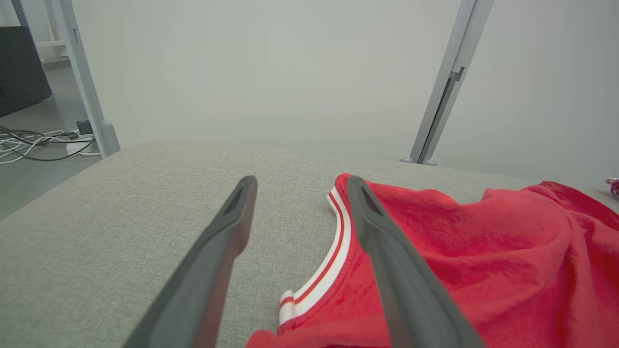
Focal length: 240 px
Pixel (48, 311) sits 6.3 in from the camera.
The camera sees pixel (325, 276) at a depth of 7.6 in.
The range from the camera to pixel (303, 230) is 9.5 in.
